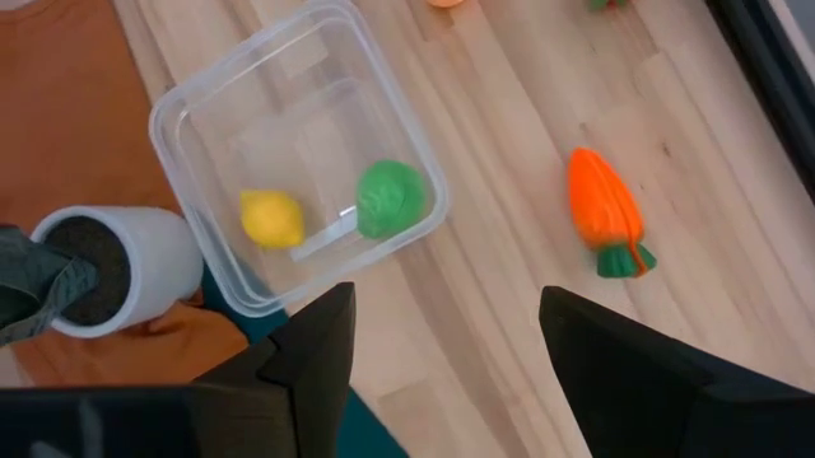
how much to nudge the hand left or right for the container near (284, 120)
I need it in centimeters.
left: 11.0
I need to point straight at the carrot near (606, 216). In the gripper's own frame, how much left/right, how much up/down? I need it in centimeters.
right: 12.1 and down: 2.9
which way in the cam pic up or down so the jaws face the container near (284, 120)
up
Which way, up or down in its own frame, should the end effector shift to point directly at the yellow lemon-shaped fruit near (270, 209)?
down
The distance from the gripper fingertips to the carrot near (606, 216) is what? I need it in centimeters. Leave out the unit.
20.3
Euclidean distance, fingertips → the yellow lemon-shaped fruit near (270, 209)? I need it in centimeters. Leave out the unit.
22.2
